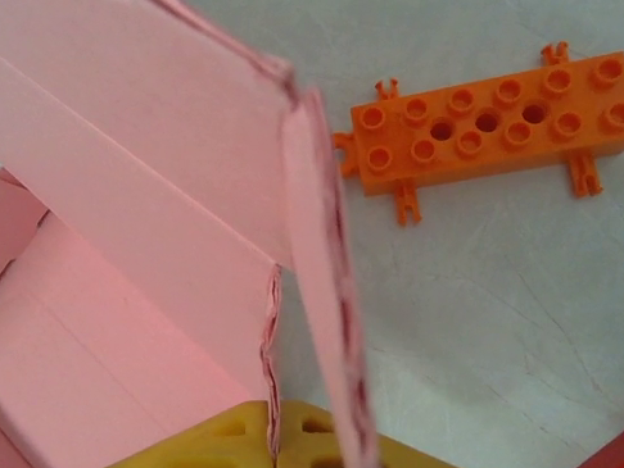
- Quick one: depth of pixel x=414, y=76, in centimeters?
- 21.5 cm, roughly.
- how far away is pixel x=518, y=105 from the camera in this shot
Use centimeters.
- 18.6 cm.
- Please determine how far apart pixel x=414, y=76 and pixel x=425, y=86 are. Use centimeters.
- ~0.7 cm
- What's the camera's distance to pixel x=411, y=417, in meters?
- About 0.192 m from the camera.
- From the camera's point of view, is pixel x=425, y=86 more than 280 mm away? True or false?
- False
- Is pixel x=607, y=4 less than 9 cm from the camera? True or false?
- False
